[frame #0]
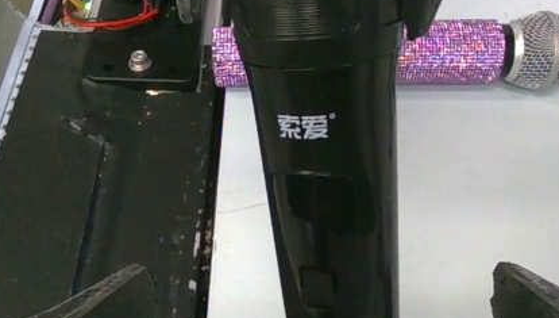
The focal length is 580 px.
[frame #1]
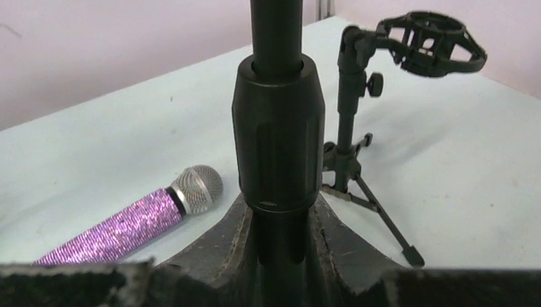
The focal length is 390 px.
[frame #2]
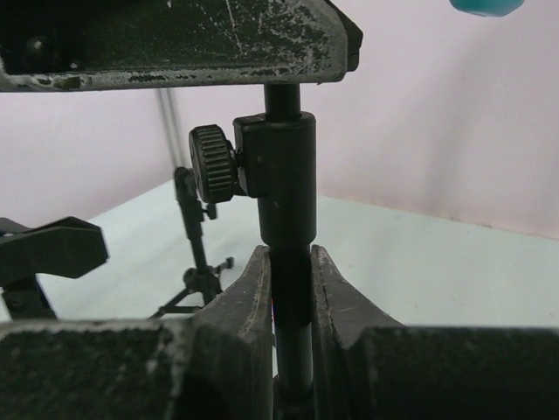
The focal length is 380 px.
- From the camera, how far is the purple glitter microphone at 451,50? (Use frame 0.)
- About 36.4 centimeters.
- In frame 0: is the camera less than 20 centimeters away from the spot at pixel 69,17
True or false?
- False.
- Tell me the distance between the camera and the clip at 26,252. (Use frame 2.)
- About 22.5 centimeters.
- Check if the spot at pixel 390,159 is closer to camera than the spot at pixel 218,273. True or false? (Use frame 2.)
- False.
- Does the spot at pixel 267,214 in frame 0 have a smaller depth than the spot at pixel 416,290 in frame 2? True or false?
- True.
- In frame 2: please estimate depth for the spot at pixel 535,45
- About 49.2 centimeters.
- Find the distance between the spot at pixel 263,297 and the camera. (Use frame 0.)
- About 30.0 centimeters.
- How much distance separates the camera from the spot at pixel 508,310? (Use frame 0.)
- About 13.0 centimeters.
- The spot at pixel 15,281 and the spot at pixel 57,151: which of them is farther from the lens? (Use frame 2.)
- The spot at pixel 57,151.
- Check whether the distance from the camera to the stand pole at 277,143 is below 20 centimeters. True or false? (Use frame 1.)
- True.
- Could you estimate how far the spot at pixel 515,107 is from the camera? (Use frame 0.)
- About 38.3 centimeters.
